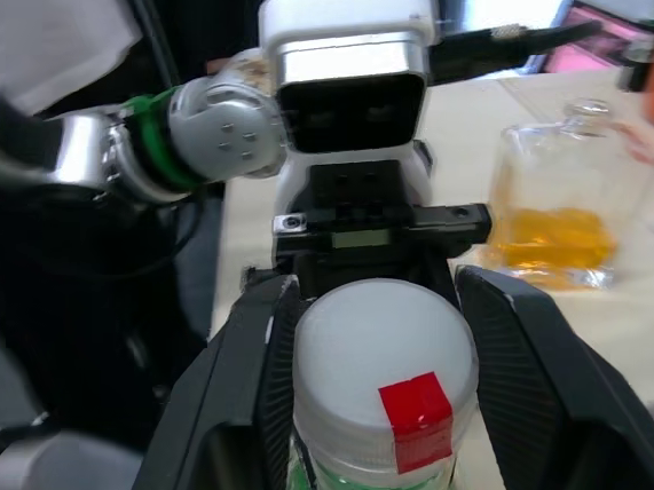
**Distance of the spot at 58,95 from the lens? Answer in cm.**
51.5cm

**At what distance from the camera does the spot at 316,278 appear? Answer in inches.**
6.1in

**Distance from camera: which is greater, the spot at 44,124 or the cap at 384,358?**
the spot at 44,124

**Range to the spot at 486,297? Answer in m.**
0.088m

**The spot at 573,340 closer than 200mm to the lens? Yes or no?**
yes

